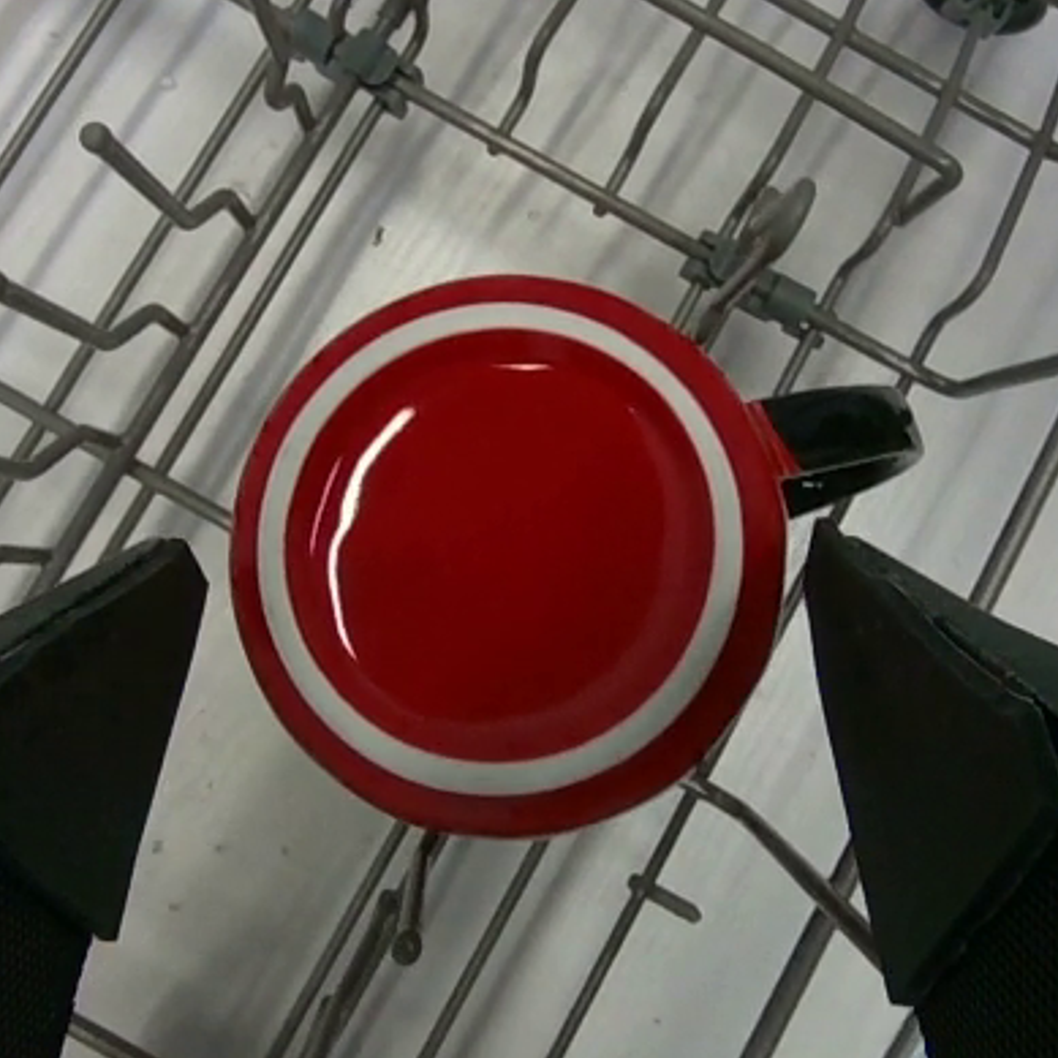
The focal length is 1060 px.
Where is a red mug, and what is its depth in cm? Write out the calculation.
Pixel: (504, 548)
Opposite edges: (347, 786), (669, 324)
Apparent size = sqrt((669 - 347)^2 + (786 - 324)^2) = 563 px
Real size: about 8.0 cm
Distance = focal length * real size / apparent size = 1060 * 8.0 / 563 = 15.1 cm
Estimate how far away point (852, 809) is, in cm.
12.9
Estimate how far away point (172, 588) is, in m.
0.142
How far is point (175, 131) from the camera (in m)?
0.279
